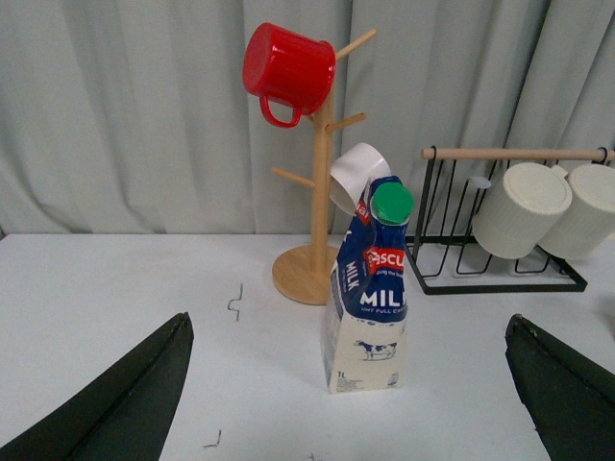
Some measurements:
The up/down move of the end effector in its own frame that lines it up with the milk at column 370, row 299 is 0.123 m down.
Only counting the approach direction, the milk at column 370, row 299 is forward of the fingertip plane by 0.158 m.
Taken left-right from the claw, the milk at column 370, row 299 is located 0.040 m to the right.
